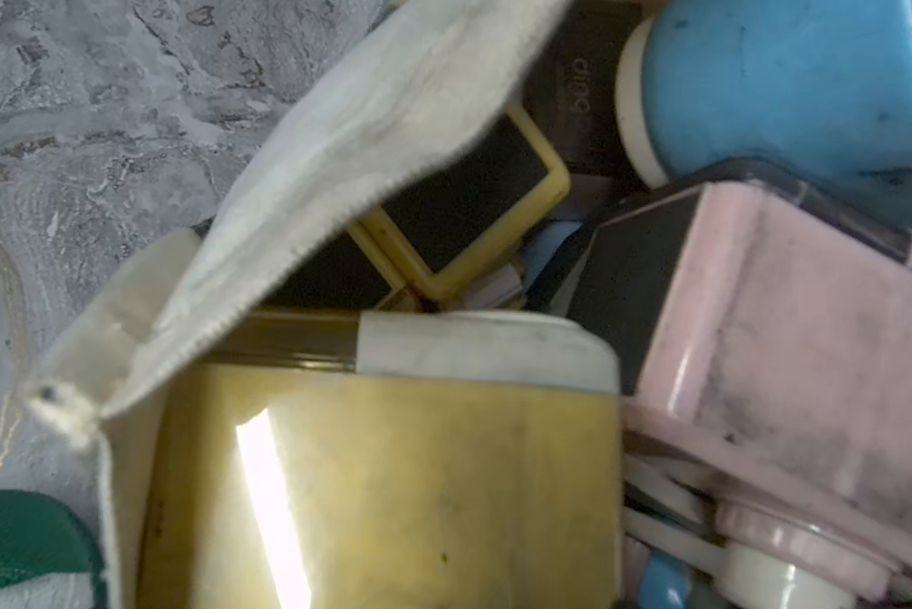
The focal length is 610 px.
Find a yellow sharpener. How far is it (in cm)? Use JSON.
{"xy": [509, 196], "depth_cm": 15.3}
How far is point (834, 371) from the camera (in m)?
0.11
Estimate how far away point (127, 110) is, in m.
0.29
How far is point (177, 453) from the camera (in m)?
0.09
